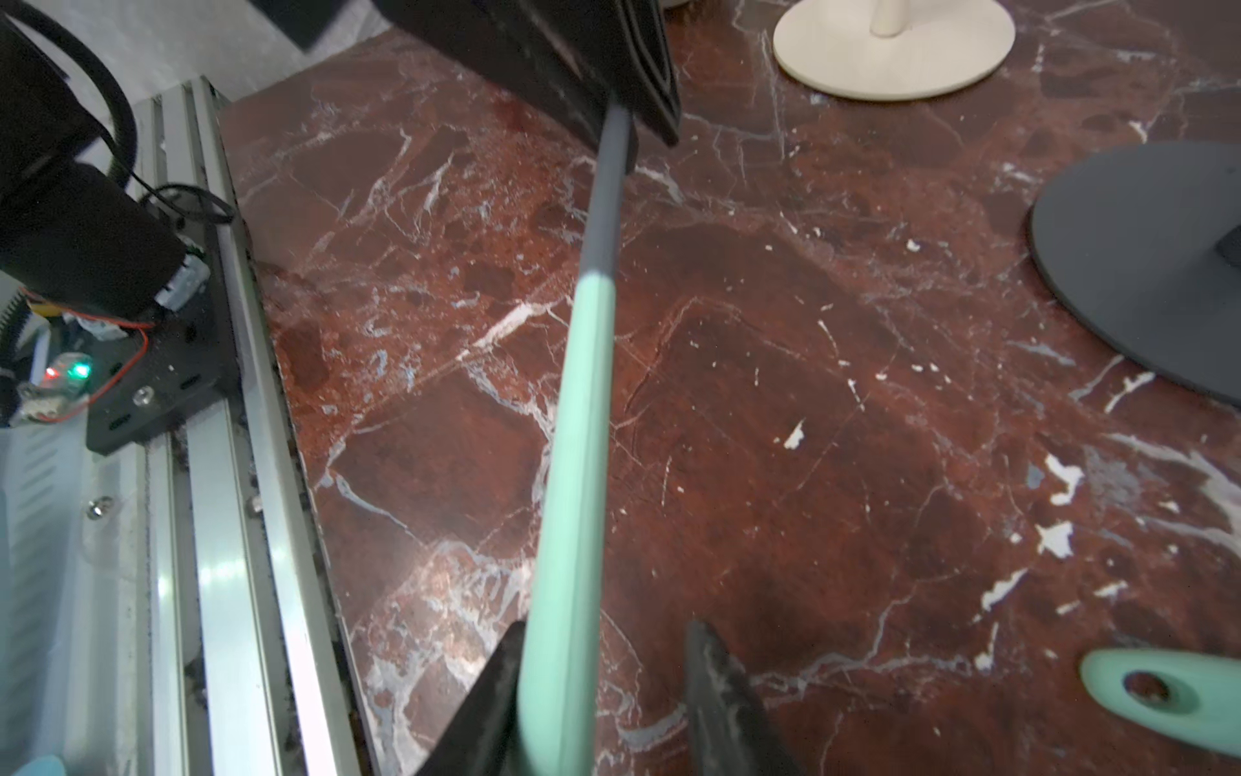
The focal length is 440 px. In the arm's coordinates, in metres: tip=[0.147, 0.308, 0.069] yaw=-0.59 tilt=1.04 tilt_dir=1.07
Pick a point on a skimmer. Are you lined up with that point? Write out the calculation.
Skimmer: pixel (571, 437)
Spot straight below the gripper: (636, 657)
Offset right in the image ≈ -0.002 m
Offset up in the image ≈ 0.028 m
Image right, in the arm's axes = (cos(yaw), sin(yaw)) = (cos(-0.59), sin(-0.59)) = (0.831, -0.556)
Image up, in the arm's axes = (-sin(yaw), cos(yaw)) = (0.556, 0.831)
Move = offset right * image right + offset up * image up = -0.002 * (0.831, -0.556) + 0.028 * (0.556, 0.831) = (0.014, 0.024) m
New position = tip + move = (0.147, 0.308) + (0.014, 0.024) = (0.161, 0.332) m
Distance to move = sqrt(0.014^2 + 0.024^2) = 0.028 m
Lined up (within 0.02 m)? 0.028 >= 0.02, so no
